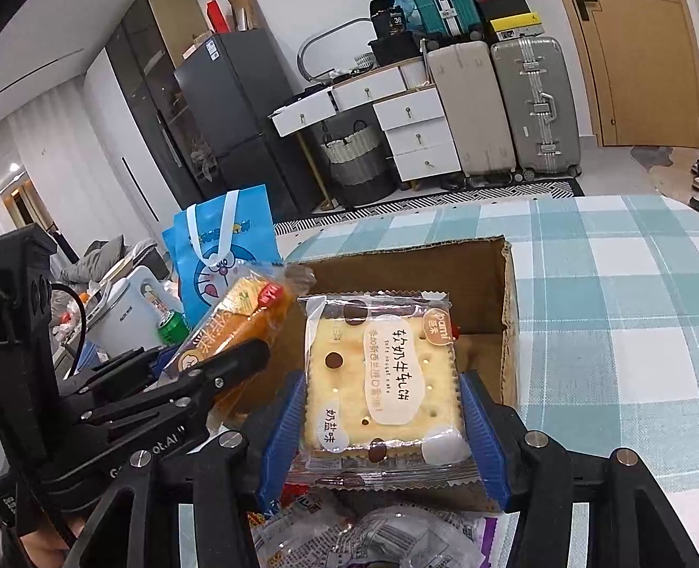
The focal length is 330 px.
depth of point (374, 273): 27.3 centimetres.
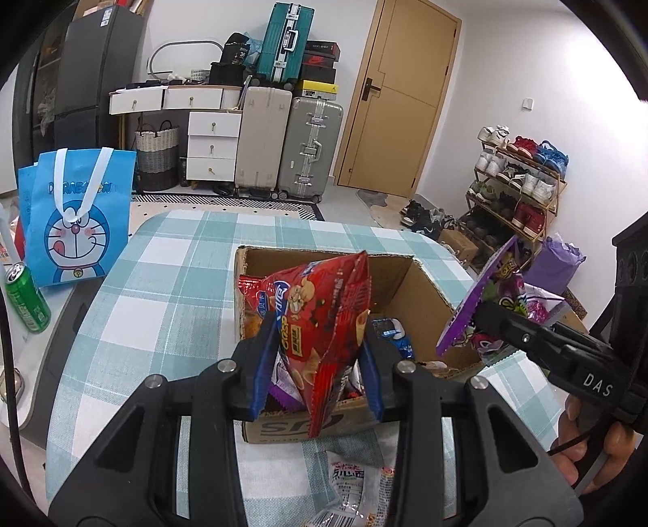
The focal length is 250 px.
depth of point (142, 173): 171.1 centimetres.
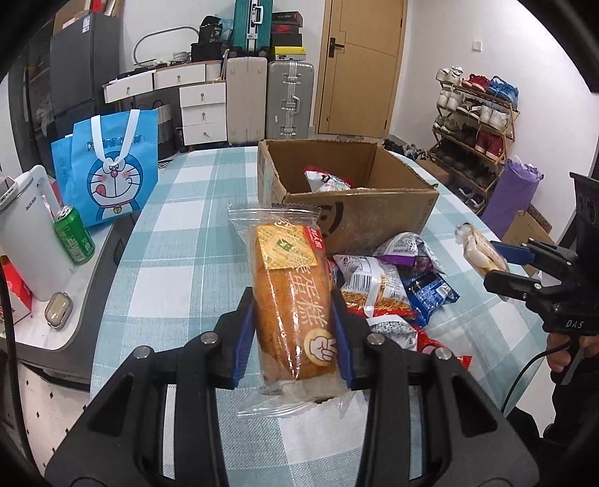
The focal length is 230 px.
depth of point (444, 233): 43.0 centimetres.
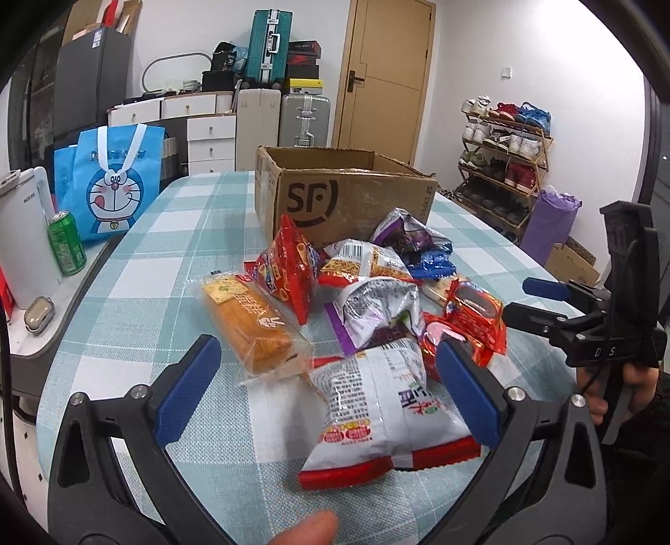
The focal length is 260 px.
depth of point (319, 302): 27.2 centimetres.
